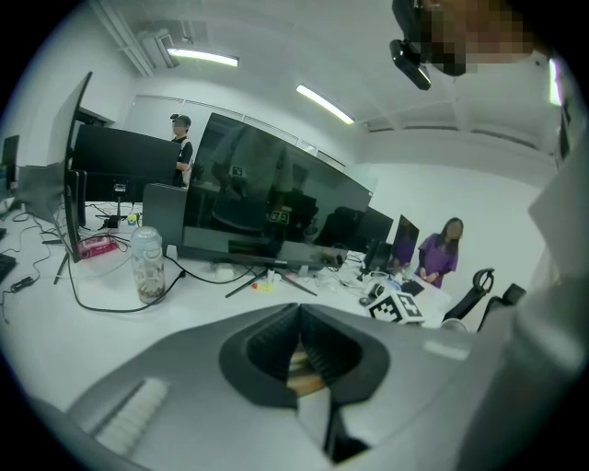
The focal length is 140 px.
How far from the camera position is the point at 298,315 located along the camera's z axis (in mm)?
101

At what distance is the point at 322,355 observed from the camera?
0.076 meters

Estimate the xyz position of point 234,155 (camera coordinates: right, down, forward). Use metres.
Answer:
(-0.155, -0.195, 0.296)

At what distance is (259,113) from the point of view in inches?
87.44

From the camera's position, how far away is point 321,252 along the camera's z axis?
542mm

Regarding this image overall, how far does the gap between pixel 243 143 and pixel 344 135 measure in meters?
3.870

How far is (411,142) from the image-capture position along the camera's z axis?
222.4 cm

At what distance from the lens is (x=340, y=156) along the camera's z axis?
3214 mm

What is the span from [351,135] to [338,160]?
0.862 metres

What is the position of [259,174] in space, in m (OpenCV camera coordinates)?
(-0.101, -0.158, 0.339)

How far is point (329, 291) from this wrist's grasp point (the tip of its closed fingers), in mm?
532

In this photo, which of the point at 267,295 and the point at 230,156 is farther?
the point at 267,295

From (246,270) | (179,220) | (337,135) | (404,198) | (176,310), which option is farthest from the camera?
(337,135)

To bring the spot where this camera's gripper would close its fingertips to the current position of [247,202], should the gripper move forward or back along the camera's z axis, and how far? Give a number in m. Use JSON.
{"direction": "forward", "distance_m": 0.245}

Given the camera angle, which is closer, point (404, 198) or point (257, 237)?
point (257, 237)

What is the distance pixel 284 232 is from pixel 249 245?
4.55 inches

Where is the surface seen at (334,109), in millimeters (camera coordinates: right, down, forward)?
(671, -2267, 1972)

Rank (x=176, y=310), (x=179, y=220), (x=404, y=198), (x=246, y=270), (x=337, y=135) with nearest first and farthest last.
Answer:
(x=176, y=310)
(x=179, y=220)
(x=246, y=270)
(x=404, y=198)
(x=337, y=135)

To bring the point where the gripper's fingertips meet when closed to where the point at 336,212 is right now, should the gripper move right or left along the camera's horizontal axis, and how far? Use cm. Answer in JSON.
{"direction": "right", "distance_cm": 13.5}

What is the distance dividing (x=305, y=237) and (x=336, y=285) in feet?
1.102

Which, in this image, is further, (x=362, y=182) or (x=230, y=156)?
(x=362, y=182)

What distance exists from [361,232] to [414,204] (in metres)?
2.143

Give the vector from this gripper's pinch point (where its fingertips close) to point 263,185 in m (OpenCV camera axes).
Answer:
(-0.099, -0.186, 0.245)

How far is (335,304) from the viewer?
504mm

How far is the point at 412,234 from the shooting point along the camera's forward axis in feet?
3.225

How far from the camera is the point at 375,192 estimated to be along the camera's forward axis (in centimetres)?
285.5

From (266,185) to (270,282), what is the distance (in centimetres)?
34.4
